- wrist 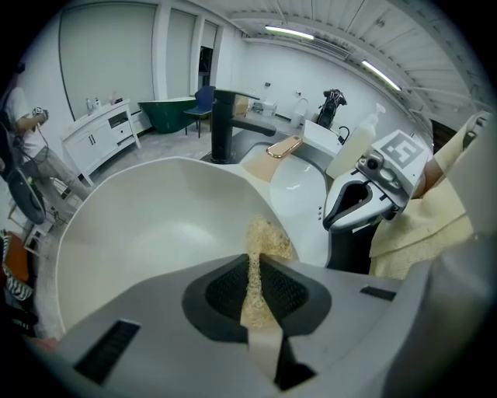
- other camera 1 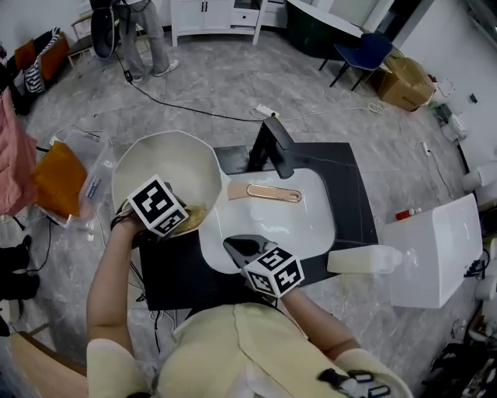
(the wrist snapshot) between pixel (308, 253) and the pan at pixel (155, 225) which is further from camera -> pixel (308, 253)
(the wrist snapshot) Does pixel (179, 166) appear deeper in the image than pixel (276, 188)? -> nope
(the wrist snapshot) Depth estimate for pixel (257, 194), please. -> 0.156 meters
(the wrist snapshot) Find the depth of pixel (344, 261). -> 0.213 meters
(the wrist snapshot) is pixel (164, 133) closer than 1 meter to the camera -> nope
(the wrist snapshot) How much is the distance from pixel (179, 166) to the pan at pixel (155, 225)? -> 0.117 meters
